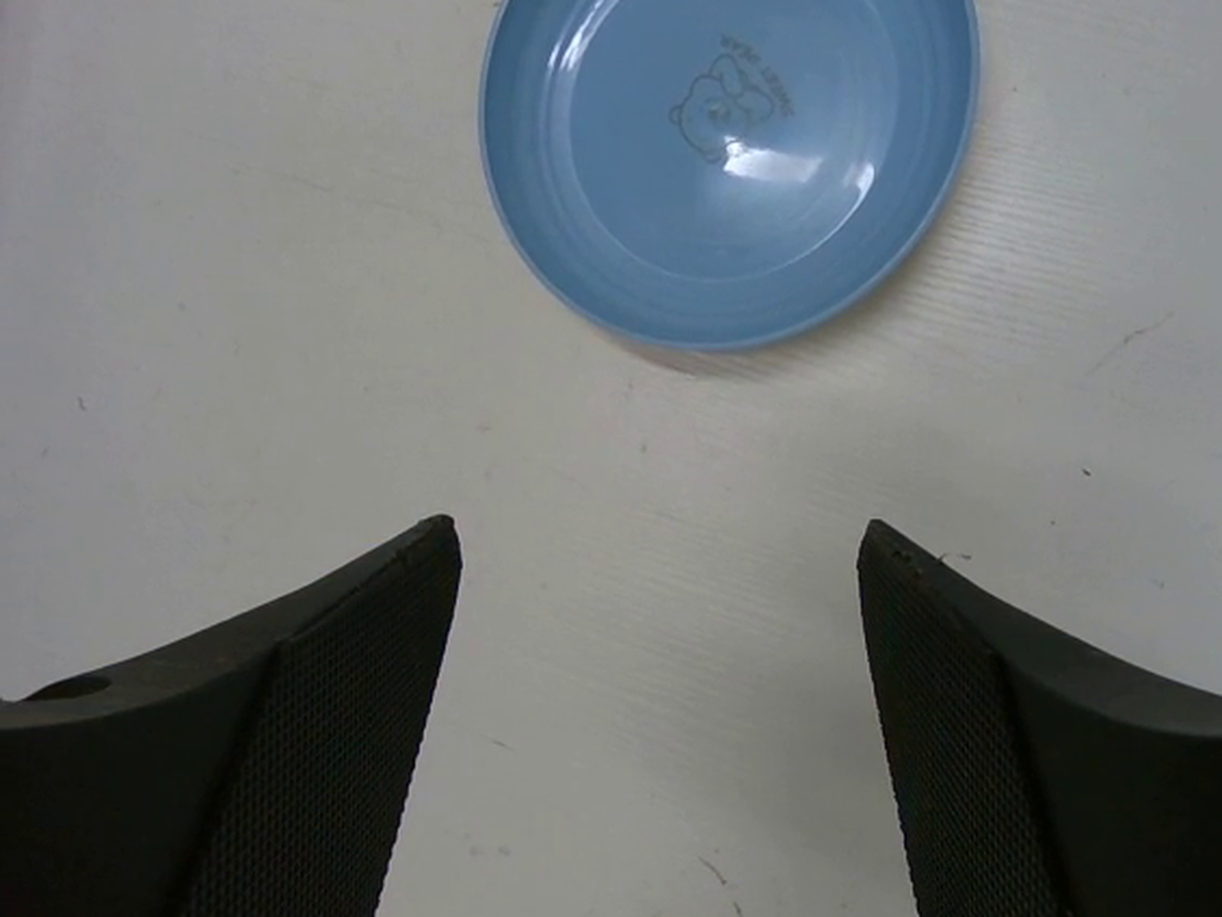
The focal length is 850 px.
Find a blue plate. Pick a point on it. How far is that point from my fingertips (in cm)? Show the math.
Where the fingertips would meet: pixel (656, 537), depth ≈ 14.9 cm
Blue plate: pixel (727, 96), depth ≈ 34.8 cm
Ahead = object depth - fingertip depth = 34.8 - 14.9 = 19.9 cm
Right of the fingertips ≈ 2.1 cm
Down from the fingertips ≈ -16.0 cm
Total distance = sqrt(ahead^2 + right^2 + down^2) = sqrt(19.9^2 + 2.1^2 + (-16.0)^2) = 25.6 cm
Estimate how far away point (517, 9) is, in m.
0.350
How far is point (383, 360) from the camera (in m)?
0.405
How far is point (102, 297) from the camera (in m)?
0.445
